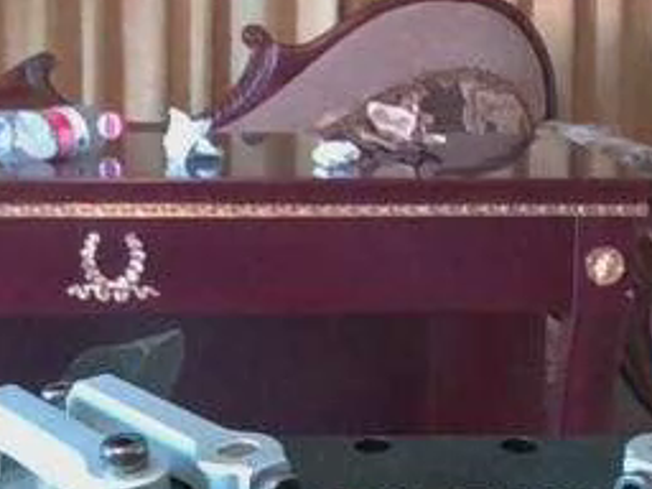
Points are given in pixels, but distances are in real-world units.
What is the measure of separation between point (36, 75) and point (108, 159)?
154.6cm

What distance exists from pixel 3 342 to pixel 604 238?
0.93 m

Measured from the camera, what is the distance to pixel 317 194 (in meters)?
1.08

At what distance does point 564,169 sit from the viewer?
1141mm

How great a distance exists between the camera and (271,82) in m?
2.67

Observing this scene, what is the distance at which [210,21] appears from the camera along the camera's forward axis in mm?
3141

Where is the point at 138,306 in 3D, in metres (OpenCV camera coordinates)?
(-0.203, 0.065, 1.115)

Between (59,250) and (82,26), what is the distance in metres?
2.20

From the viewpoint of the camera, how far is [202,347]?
1.57 metres

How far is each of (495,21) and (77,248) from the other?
1784 mm

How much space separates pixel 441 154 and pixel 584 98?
7.128ft

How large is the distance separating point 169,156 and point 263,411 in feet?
1.77

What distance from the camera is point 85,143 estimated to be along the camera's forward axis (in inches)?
48.61

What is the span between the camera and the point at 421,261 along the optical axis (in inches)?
43.48

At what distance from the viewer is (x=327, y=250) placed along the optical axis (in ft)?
3.61

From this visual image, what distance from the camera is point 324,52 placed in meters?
2.66

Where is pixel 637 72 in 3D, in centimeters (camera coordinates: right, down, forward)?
(104.1, -57.2, 323.5)

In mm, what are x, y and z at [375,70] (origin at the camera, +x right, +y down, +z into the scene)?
(132, -462, 2597)
